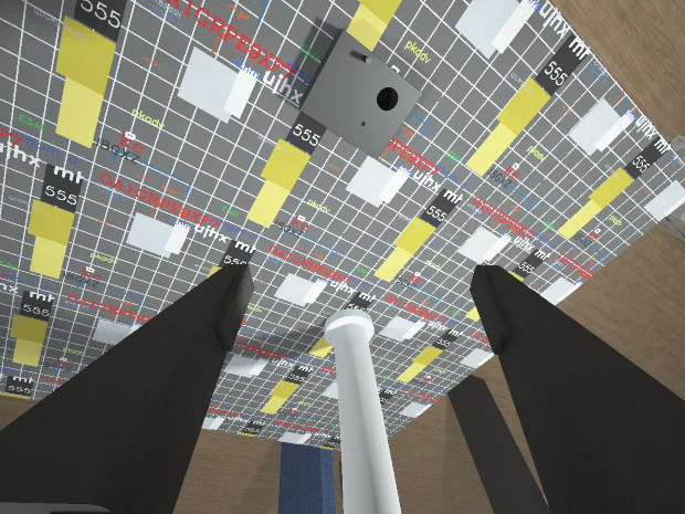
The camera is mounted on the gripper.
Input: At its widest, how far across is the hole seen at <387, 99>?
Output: 2.3 cm
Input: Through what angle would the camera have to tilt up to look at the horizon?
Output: 53 deg
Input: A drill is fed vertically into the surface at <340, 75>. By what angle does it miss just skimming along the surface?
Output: 90 deg
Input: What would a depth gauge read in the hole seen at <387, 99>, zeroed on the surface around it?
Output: 4.4 cm
